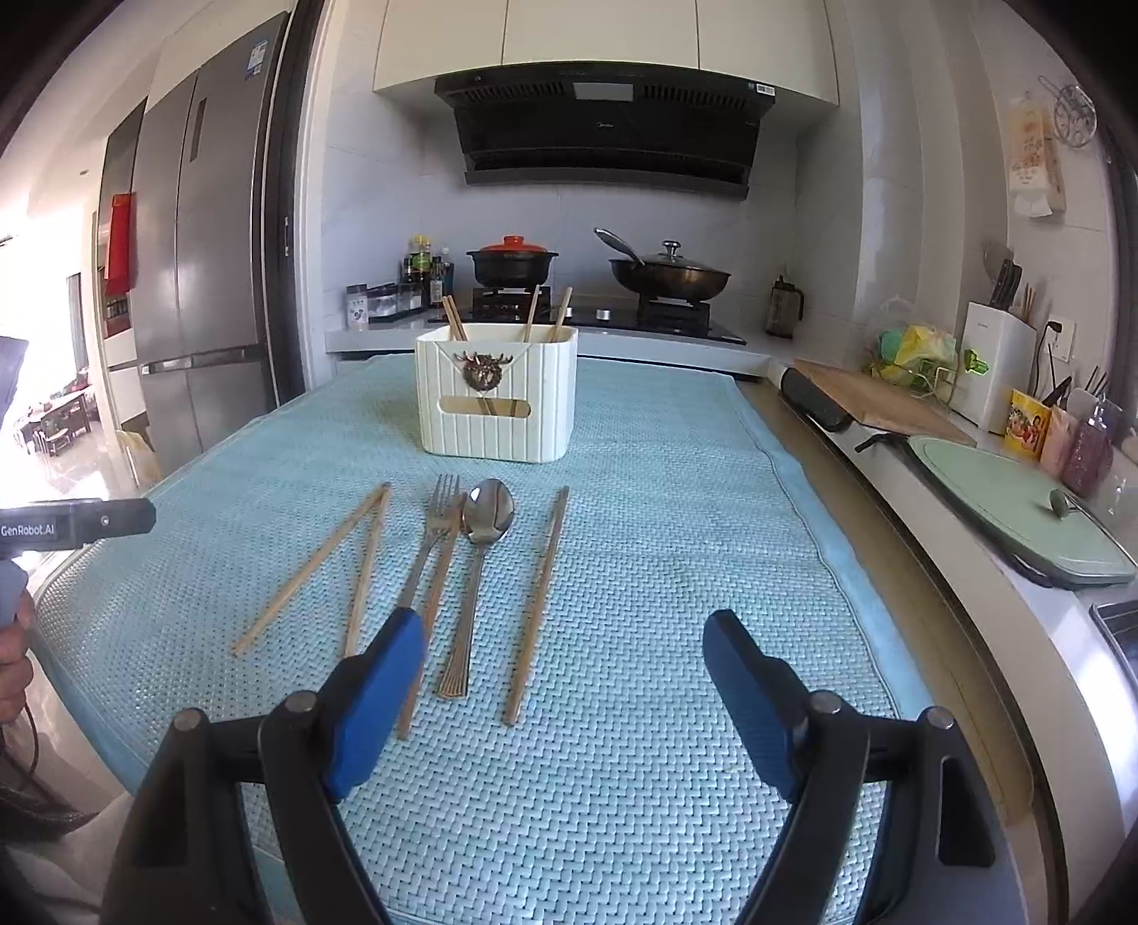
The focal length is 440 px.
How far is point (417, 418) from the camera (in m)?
0.562
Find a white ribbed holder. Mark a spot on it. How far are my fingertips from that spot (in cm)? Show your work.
Where the fingertips would meet: at (565, 612), depth ≈ 12.9 cm
White ribbed holder: at (539, 371), depth ≈ 40.3 cm
Forward = object depth - fingertip depth = 40.3 - 12.9 = 27.4 cm
Right of the fingertips ≈ -2.2 cm
Down from the fingertips ≈ -15.1 cm
Distance = √(forward² + right² + down²) = √(27.4² + (-2.2)² + (-15.1)²) = 31.4 cm
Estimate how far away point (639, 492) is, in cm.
40.9
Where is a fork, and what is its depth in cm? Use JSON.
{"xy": [444, 496], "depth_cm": 38.0}
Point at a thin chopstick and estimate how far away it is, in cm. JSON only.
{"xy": [535, 615], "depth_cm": 26.2}
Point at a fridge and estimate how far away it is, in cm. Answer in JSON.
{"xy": [211, 371], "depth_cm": 95.1}
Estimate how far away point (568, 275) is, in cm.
131.5
